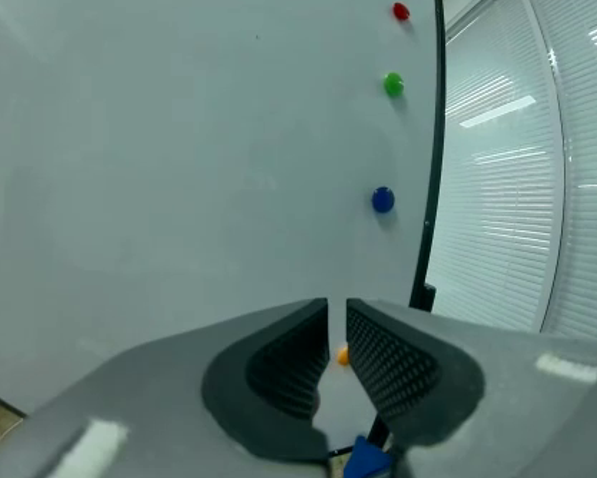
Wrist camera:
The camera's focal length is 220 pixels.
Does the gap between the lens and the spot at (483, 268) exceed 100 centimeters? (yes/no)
No

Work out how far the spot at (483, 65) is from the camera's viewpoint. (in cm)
Approximately 51.1 centimeters

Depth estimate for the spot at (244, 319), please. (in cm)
Approximately 9.2 centimeters

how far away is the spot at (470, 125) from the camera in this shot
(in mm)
Approximately 650 millimeters

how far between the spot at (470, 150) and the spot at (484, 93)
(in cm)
Approximately 25.9 centimeters

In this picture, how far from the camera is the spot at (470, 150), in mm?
Approximately 671 millimeters

